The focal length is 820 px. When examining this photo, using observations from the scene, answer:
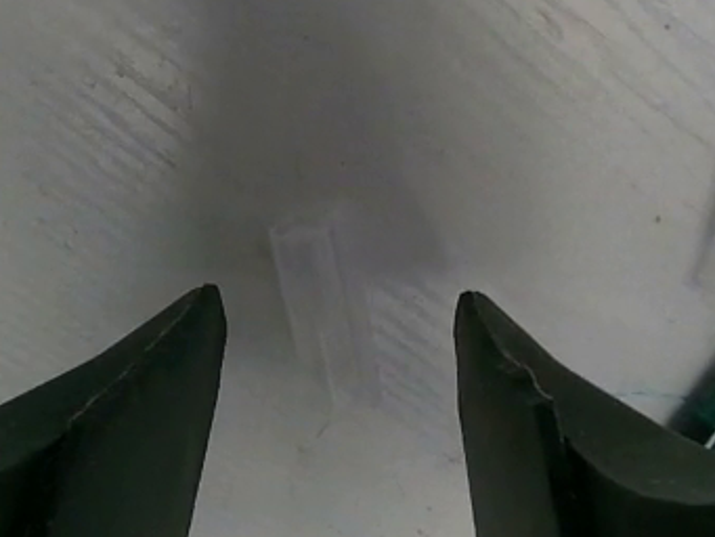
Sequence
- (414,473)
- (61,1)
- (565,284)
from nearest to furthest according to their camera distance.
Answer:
(61,1)
(565,284)
(414,473)

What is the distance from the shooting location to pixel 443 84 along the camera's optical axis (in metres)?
0.144

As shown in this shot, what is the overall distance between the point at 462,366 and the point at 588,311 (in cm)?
4.4

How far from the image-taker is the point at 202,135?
148 millimetres

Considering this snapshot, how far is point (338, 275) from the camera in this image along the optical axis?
0.528 feet

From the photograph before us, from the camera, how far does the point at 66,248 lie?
0.158m

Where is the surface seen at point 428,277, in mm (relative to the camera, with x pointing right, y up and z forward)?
(14, -2, 162)

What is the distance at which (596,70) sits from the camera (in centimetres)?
14.3

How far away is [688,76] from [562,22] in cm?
2.6

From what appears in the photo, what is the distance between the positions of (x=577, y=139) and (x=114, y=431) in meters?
0.099

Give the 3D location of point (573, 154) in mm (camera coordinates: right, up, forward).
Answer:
(40, 21, 150)

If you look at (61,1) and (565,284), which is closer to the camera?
(61,1)

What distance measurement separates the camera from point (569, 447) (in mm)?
79

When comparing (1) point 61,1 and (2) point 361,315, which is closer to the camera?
(1) point 61,1

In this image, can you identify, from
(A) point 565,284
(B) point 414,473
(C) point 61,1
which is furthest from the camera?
(B) point 414,473

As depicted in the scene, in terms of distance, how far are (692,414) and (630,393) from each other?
0.049ft

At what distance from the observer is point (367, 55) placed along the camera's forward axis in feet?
0.465

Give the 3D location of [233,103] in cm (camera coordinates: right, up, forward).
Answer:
(-2.2, 2.9, 14.5)

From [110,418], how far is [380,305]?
8.2 cm

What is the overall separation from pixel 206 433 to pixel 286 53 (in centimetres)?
6.6

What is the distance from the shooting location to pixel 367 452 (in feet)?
0.593

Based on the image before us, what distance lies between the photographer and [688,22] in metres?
0.139

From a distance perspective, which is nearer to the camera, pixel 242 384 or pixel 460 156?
pixel 460 156
